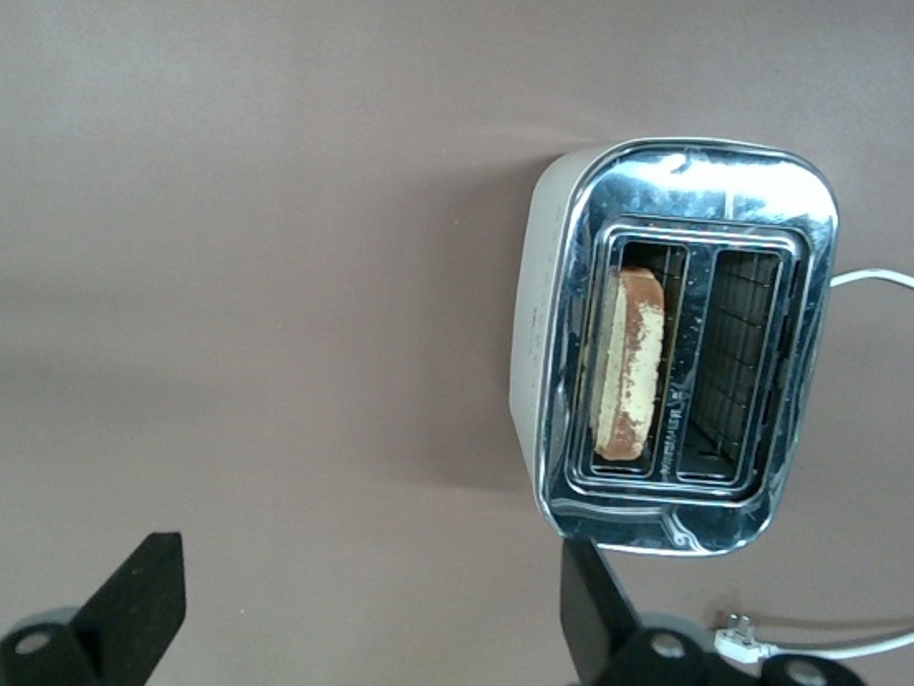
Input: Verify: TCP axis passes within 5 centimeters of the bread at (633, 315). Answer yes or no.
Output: no
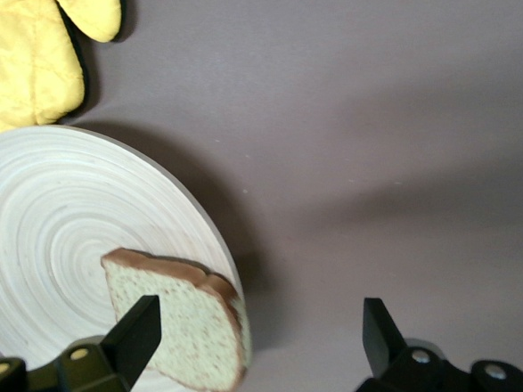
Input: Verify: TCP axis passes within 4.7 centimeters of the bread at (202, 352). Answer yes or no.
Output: no
